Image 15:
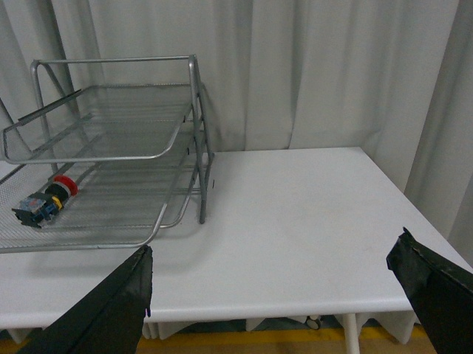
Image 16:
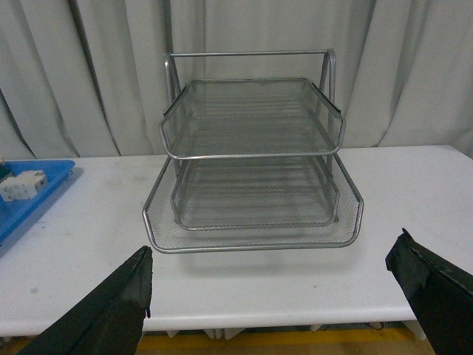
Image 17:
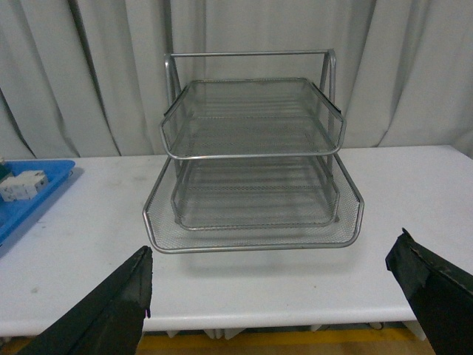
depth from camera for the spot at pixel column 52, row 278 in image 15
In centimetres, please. 42.9 cm
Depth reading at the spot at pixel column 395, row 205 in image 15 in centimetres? 57.7 cm
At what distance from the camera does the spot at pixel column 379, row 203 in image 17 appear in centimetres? 58.5 cm
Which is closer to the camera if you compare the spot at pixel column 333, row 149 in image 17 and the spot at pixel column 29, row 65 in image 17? the spot at pixel column 333, row 149 in image 17
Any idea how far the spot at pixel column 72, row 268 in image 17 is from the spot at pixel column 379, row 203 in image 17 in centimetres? 56.1 cm
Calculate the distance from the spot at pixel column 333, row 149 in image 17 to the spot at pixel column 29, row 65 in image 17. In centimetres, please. 64.3 cm
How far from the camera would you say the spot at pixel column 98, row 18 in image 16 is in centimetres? 57.7 cm
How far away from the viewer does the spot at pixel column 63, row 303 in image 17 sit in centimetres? 39.5 cm
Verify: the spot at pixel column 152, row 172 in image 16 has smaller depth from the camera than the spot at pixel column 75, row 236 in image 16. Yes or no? no
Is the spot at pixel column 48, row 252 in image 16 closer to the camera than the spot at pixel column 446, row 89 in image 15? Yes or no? yes
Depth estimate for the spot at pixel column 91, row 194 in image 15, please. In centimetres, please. 60.2 cm
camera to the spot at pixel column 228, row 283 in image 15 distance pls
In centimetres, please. 41.7 cm
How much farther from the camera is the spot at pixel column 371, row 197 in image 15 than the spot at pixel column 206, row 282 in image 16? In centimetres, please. 18.4 cm
